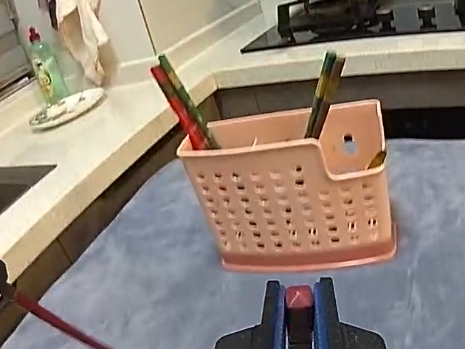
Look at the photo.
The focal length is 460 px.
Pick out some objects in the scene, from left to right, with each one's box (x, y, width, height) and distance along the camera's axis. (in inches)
1. green dish soap bottle: [28, 27, 40, 79], 42.3 in
2. pink plastic utensil holder: [177, 100, 219, 172], 16.5 in

